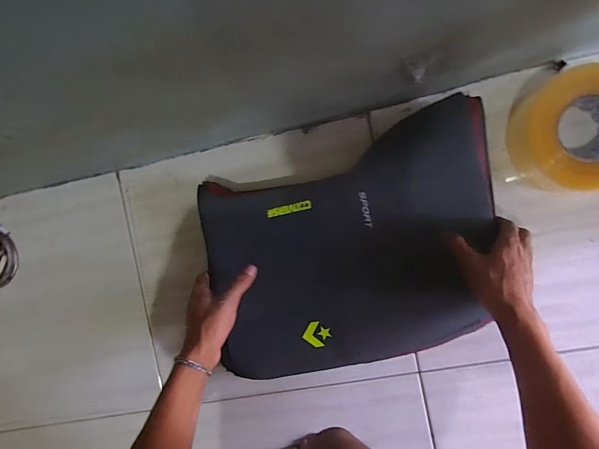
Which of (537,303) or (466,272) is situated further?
(537,303)

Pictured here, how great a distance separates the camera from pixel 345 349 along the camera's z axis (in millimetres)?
469

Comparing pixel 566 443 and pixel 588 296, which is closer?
pixel 566 443

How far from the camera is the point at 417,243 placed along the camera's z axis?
464 mm

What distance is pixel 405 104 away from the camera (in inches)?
19.44

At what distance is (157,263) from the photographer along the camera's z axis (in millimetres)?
545

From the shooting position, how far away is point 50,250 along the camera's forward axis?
0.619 meters

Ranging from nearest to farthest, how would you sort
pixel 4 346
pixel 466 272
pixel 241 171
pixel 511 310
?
pixel 511 310
pixel 466 272
pixel 241 171
pixel 4 346

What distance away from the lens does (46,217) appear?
59.0cm

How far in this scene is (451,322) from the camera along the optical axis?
17.86 inches

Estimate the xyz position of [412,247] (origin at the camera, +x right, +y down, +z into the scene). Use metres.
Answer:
(0.155, 0.031, 0.466)

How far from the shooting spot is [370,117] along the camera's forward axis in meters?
0.498

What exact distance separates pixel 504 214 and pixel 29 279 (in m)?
0.786

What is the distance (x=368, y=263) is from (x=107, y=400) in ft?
2.512

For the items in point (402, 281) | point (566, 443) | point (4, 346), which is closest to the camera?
point (566, 443)

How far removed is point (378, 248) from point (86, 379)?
0.760m

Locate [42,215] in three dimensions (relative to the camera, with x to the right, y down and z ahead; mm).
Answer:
(-440, -16, 586)

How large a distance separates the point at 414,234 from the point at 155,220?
0.391 meters

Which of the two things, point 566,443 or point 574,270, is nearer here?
point 566,443

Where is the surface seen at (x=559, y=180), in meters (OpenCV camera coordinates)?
(0.343, -0.059, 0.452)

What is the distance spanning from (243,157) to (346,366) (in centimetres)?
34.3

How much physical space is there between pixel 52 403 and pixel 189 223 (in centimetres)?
57.7

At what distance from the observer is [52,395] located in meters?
0.748
